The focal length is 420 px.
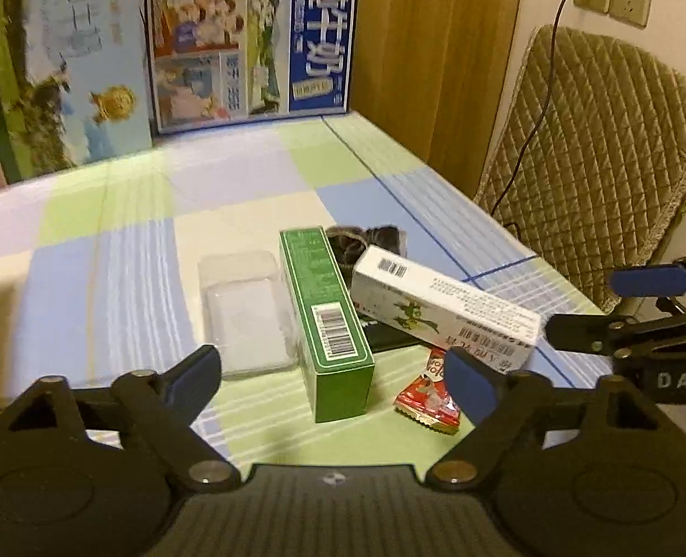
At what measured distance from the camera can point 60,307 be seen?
0.897 feet

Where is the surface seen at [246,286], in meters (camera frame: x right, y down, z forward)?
(-0.074, 0.007, 0.315)

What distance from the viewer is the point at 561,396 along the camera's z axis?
0.085 meters

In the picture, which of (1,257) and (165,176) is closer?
(1,257)

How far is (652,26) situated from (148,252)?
0.854 meters

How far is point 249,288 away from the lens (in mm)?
313

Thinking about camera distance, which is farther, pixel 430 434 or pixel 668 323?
pixel 430 434

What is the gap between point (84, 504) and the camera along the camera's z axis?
4.7 cm

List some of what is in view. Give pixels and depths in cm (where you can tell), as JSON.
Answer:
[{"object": "green box", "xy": [327, 318], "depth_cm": 22.4}, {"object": "red snack packet", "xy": [427, 399], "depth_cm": 23.9}, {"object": "long white box", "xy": [443, 307], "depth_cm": 25.4}, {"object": "clear plastic case", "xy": [245, 311]}, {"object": "quilted chair", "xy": [596, 159], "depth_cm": 64.6}]

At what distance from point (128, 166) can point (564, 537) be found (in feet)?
1.691

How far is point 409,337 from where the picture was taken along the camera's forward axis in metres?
0.286

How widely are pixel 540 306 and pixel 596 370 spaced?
76mm

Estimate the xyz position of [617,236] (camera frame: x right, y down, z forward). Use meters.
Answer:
(0.497, -0.067, 0.636)

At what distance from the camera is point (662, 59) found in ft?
1.649

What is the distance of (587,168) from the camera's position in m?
0.667

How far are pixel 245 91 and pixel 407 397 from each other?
0.447 metres

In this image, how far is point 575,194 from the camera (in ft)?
2.309

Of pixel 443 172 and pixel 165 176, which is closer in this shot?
pixel 165 176
